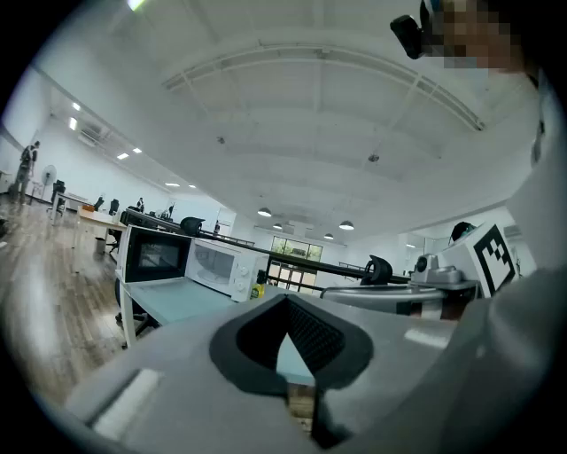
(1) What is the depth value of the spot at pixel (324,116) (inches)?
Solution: Roughly 73.2 inches.
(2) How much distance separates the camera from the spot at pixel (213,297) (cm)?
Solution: About 53.9 centimeters from the camera.
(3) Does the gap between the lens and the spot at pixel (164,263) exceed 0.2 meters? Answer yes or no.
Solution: yes
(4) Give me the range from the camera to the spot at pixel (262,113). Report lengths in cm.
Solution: Somewhere near 204.8 centimeters.
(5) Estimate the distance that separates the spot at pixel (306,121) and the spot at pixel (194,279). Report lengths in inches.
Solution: Close to 108.9 inches.
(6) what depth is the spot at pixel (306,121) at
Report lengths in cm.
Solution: 204.3 centimeters from the camera.
